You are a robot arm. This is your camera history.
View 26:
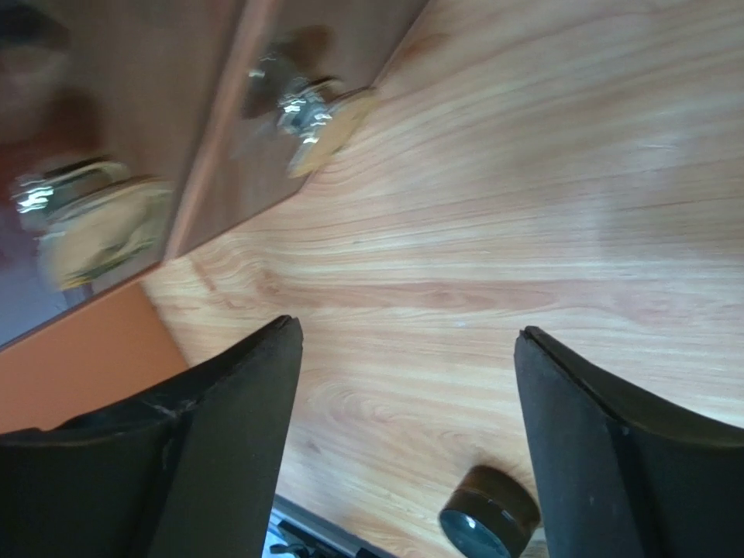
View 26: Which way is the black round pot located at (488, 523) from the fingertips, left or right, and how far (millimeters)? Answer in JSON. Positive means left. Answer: {"left_mm": -41}
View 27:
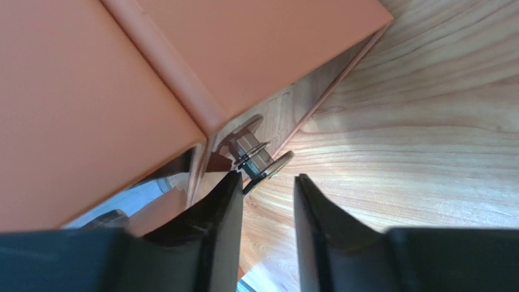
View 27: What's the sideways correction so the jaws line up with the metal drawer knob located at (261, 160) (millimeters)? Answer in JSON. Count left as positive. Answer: {"left_mm": 4}
